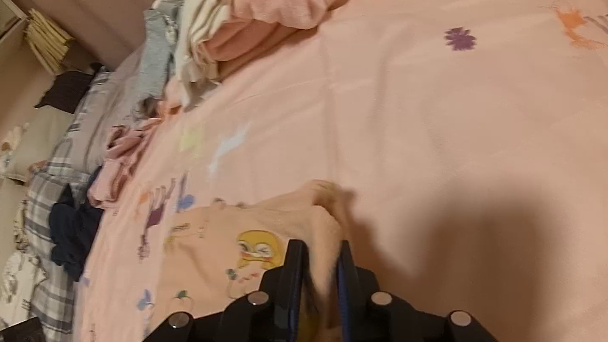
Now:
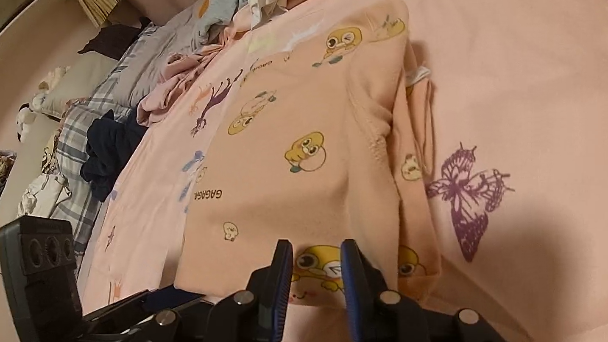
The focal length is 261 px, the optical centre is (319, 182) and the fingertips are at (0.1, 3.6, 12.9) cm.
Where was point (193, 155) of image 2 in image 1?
[143, 292]
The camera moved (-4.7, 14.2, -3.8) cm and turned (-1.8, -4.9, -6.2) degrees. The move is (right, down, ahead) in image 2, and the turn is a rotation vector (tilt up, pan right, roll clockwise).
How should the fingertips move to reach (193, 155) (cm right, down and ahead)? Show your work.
Match in image 1: (143, 292)
Lens distortion: too large to triangulate
Depth by eye ≈ 31.2 cm
Right of the camera ≈ -16.4 cm
Down from the camera ≈ -3.6 cm
Offset = (right, down, depth) − fingertips = (-16.4, -3.6, 31.2) − (0.1, 3.6, 12.9) = (-16.5, -7.2, 18.3) cm
If I closed now, would that point be between the fingertips? no
